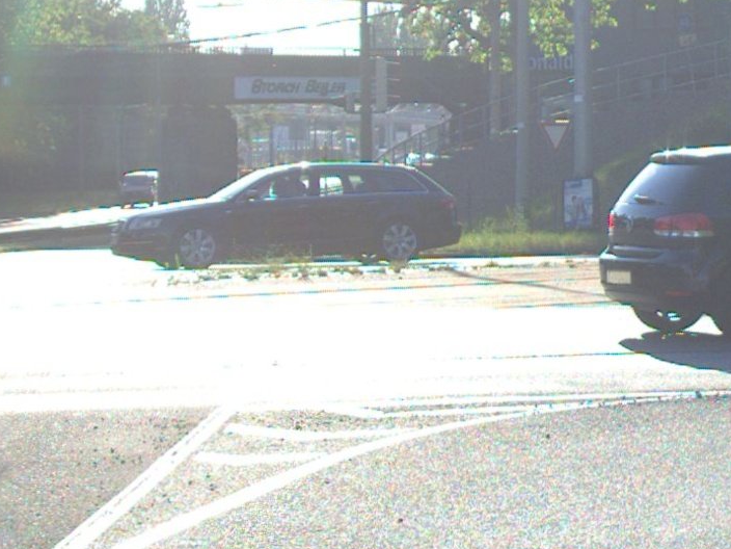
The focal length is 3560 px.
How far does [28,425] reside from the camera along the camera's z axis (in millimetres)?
19522

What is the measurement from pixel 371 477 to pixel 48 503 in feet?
5.22

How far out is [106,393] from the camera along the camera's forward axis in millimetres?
21871

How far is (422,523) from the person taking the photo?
47.2 ft

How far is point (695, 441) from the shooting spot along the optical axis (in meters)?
18.3

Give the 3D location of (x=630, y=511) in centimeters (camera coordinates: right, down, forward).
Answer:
(111, 98, 1484)

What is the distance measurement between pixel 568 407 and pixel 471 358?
4396mm

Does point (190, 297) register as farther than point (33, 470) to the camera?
Yes

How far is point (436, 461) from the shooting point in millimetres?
17214

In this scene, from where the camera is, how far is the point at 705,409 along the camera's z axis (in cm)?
2006

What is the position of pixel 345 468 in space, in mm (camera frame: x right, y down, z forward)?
(-94, 902, 16722)

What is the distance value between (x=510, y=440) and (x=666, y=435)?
2.84 feet

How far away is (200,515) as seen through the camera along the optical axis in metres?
14.8

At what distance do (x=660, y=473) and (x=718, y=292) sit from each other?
10015 mm

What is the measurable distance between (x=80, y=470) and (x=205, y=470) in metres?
0.59

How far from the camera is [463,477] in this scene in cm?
1628

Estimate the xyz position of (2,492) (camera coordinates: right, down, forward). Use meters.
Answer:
(-1.60, 0.96, 15.88)

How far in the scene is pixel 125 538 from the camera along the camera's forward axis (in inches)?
555

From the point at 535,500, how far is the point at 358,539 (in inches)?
63.5
